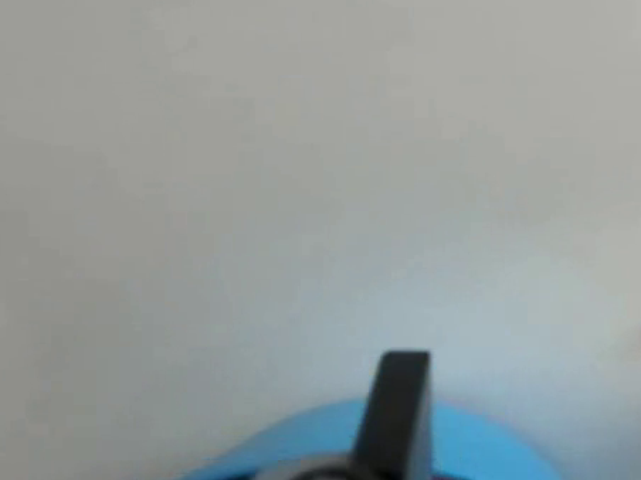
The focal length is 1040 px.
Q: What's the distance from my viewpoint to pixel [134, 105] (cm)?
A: approximately 28.8 centimetres
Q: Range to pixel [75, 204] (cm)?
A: approximately 30.4 centimetres
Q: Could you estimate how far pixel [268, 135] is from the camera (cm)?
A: approximately 28.3 centimetres
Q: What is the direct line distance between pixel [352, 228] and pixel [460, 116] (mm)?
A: approximately 45 millimetres
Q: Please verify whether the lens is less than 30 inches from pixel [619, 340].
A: yes
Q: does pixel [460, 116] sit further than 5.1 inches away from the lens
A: yes
